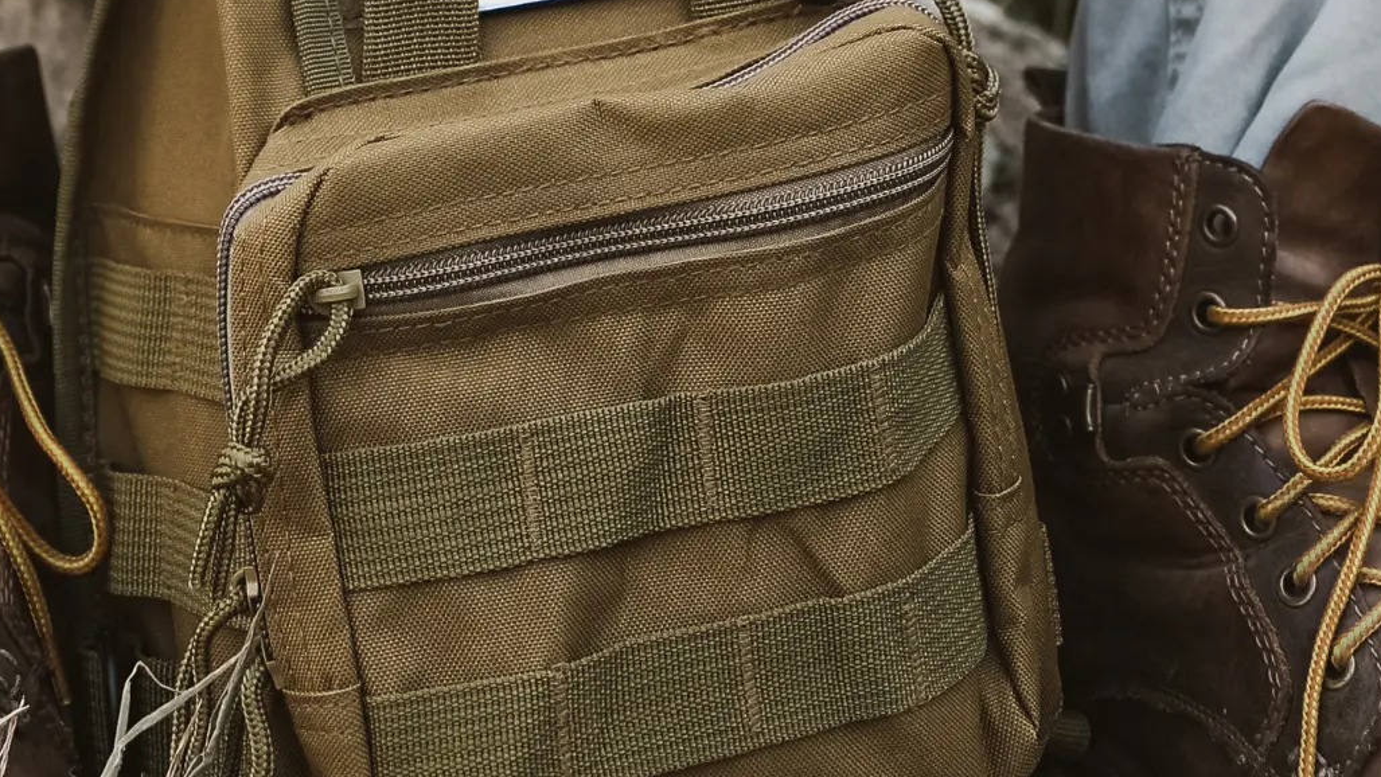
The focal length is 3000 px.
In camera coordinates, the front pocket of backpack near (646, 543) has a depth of 601 mm.
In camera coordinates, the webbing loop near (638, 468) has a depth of 593 mm.
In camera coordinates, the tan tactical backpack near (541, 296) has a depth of 589 mm.
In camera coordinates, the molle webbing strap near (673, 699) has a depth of 598 mm.
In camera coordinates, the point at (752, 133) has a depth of 597 mm.
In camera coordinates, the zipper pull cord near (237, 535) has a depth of 598 mm.
